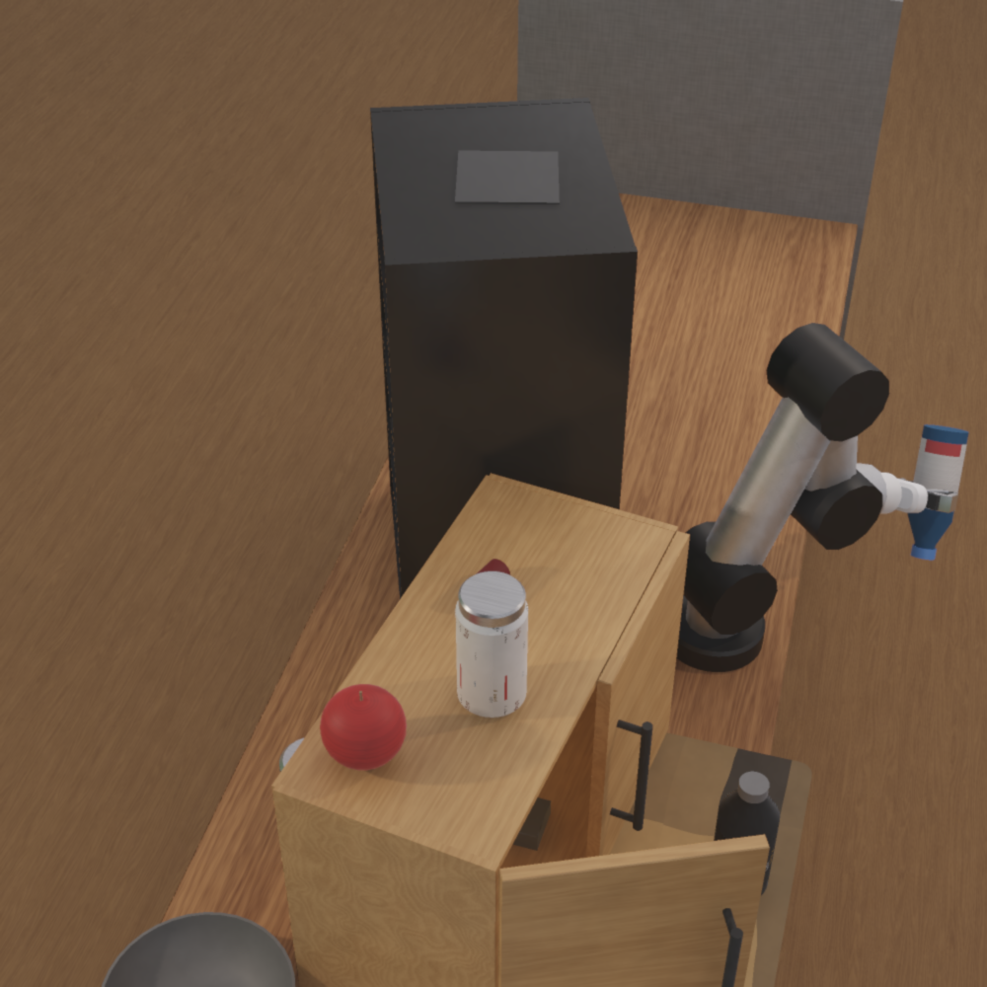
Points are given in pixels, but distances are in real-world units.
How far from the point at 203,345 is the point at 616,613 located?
2132mm

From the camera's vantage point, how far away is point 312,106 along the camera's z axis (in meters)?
4.361

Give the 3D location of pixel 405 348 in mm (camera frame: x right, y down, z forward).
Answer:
(-90, -147, 1627)

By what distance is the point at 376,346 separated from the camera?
11.511 ft

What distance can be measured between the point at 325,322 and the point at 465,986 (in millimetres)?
2298

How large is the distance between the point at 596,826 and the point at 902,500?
59.3cm

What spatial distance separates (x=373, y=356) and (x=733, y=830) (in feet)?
6.695

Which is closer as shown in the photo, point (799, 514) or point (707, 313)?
point (799, 514)

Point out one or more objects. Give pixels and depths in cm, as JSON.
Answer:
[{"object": "bottle", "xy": [936, 476], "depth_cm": 198.2}, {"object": "jar", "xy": [492, 644], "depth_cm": 139.3}]

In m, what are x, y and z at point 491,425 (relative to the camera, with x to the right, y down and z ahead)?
(-0.003, -0.072, 1.703)

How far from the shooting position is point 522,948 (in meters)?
1.393

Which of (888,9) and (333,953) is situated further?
(888,9)

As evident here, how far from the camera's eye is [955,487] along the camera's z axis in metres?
1.991

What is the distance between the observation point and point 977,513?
3093 millimetres

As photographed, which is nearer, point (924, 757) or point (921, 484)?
point (921, 484)

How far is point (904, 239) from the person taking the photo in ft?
12.628

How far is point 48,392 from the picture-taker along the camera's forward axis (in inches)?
133.13

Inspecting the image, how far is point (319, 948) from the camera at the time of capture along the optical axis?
1.535m
